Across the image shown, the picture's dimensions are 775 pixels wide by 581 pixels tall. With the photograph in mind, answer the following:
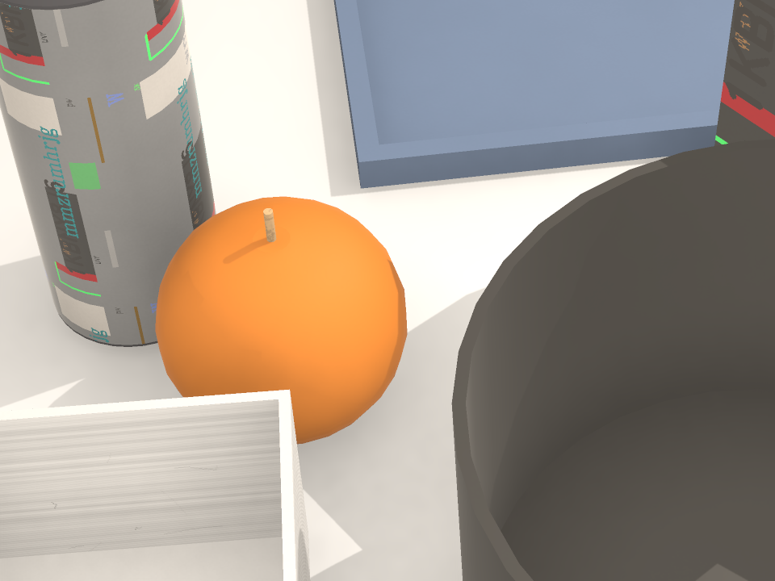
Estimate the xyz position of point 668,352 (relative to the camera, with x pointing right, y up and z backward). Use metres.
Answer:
(0.077, -0.017, -0.463)

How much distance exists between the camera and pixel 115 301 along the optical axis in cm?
48.5

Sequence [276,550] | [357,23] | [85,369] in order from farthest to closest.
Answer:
[357,23]
[85,369]
[276,550]

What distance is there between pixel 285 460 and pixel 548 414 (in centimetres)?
8.4

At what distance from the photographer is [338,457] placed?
0.474 meters

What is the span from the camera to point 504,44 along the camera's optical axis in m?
0.590

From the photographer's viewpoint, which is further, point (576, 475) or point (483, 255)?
point (483, 255)

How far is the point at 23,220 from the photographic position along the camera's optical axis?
1.785 feet

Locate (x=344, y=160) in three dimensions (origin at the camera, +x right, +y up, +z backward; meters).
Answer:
(-0.014, 0.043, -0.558)

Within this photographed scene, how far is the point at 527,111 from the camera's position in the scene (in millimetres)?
566

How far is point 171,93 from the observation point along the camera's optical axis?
444mm

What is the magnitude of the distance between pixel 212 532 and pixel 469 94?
0.641 ft

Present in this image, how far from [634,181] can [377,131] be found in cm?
16.7

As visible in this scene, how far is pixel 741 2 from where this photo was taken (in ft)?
1.495

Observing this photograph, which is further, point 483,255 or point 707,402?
point 483,255

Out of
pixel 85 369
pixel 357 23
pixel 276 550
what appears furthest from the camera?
pixel 357 23

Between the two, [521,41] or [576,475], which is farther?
[521,41]

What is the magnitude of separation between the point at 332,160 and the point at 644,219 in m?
0.162

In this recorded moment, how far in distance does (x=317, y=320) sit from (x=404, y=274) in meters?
0.090

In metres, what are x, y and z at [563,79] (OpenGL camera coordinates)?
(0.060, 0.072, -0.576)

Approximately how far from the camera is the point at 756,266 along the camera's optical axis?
44.4 centimetres

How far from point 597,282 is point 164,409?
0.373ft

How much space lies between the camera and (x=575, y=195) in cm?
54.2
